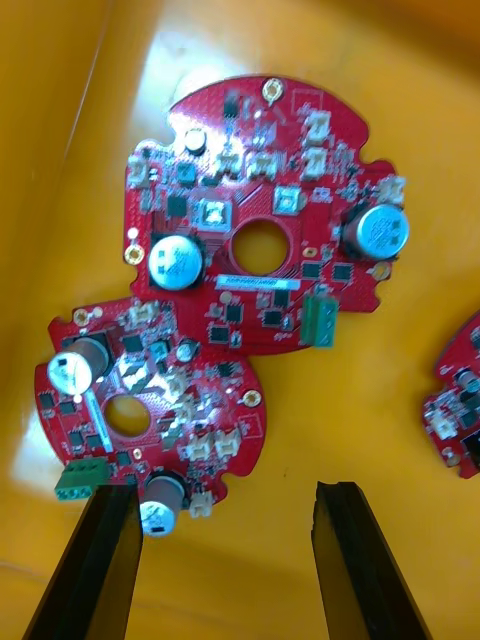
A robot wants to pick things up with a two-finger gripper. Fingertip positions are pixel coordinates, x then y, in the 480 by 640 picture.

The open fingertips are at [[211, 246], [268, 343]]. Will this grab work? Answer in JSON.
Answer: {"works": false, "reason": "finger_hits_object"}

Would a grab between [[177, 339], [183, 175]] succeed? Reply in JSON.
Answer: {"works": true}

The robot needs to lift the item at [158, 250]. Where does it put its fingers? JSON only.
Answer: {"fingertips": [[150, 208], [207, 311]]}

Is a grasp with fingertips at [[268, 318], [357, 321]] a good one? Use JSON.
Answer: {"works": true}

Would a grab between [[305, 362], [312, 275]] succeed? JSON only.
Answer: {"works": true}

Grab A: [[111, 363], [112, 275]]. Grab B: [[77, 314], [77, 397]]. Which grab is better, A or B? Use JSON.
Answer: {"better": "B", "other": "finger_hits_object"}

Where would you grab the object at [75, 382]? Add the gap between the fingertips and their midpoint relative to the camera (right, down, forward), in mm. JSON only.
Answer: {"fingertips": [[50, 318], [121, 396]], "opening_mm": 38, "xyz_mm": [-52, 18, 143]}

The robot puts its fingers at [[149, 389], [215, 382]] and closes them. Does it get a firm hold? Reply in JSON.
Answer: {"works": true}

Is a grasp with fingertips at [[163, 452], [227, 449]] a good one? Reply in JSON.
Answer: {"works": false, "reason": "misses"}

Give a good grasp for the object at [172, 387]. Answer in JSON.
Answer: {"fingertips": [[145, 399], [220, 386]]}

